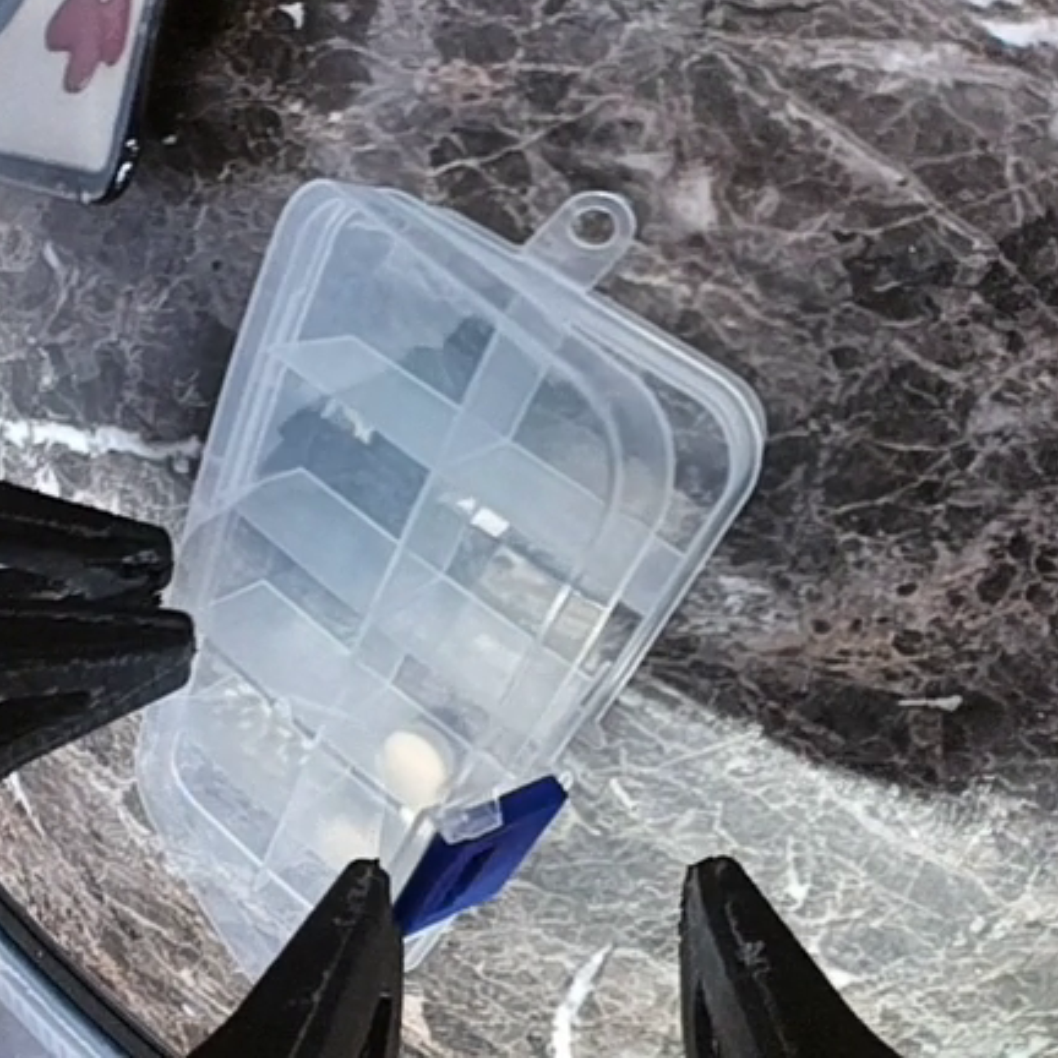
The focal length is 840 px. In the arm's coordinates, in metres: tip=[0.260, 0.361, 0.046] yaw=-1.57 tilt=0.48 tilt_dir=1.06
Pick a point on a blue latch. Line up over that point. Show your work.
Blue latch: at (432, 897)
Spot straight below the gripper: (630, 768)
Offset right in the picture ≈ -0.011 m
Offset up in the picture ≈ 0.001 m
Picture right, in the arm's axes = (cos(yaw), sin(yaw)) = (cos(-1.57), sin(-1.57)) = (0.001, -1.000)
Picture up, in the arm's axes = (-sin(yaw), cos(yaw)) = (1.000, 0.001)
Move = offset right * picture right + offset up * picture up = -0.011 * (0.001, -1.000) + 0.001 * (1.000, 0.001) = (0.001, 0.011) m
New position = tip + move = (0.260, 0.361) + (0.001, 0.011) = (0.261, 0.372) m
Distance to move = sqrt(0.001^2 + 0.011^2) = 0.011 m
Already lined up (within 0.02 m)? 0.011 < 0.02, so yes
